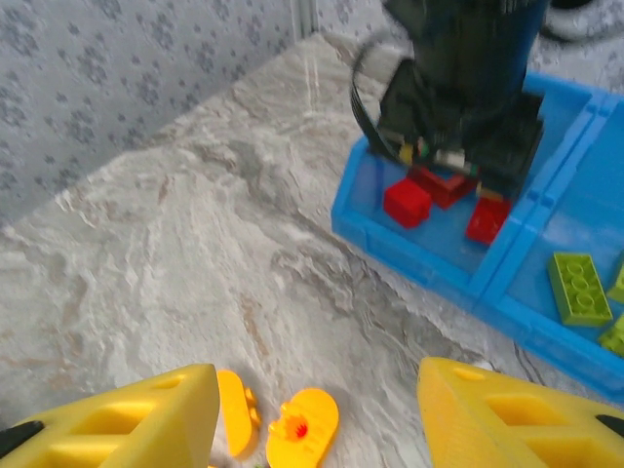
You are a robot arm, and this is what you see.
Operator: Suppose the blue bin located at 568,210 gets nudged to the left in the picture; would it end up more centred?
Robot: yes
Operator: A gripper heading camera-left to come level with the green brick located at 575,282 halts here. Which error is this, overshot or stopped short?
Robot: overshot
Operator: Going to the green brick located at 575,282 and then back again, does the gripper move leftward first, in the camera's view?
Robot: no
